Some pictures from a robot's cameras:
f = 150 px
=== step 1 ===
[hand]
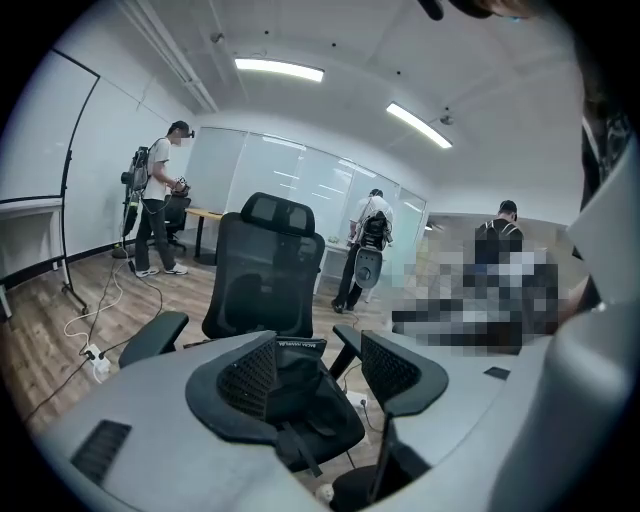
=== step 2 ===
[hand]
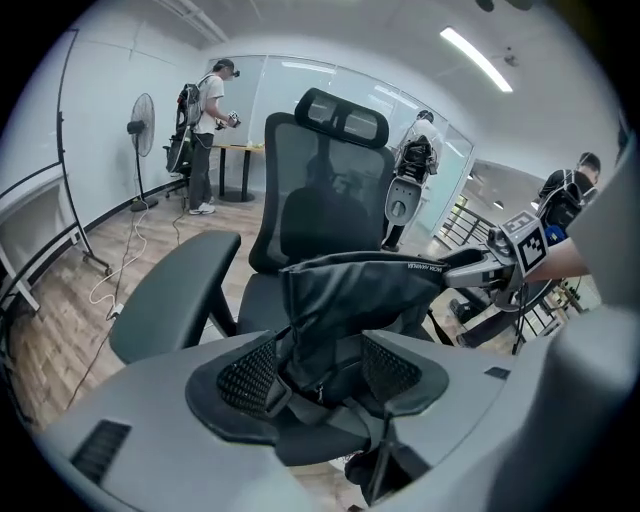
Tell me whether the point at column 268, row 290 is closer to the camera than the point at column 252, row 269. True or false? true
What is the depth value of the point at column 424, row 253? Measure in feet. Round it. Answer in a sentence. In this image, the depth of the point at column 424, row 253 is roughly 7 ft.
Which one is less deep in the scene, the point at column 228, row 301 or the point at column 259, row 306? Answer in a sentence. In this photo, of the point at column 228, row 301 and the point at column 259, row 306, the one closer to the camera is the point at column 259, row 306.
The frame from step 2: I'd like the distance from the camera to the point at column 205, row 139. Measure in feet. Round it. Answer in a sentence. From where the picture was taken, the point at column 205, row 139 is about 4 ft away.
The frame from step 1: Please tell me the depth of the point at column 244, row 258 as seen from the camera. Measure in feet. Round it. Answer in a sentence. The point at column 244, row 258 sits 2 ft from the camera.
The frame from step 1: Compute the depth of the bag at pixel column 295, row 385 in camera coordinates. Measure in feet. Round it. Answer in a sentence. From where the picture was taken, the bag at pixel column 295, row 385 is about 1 ft away.
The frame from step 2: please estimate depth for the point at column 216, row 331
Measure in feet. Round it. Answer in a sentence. The estimated depth of the point at column 216, row 331 from the camera is 2 ft.
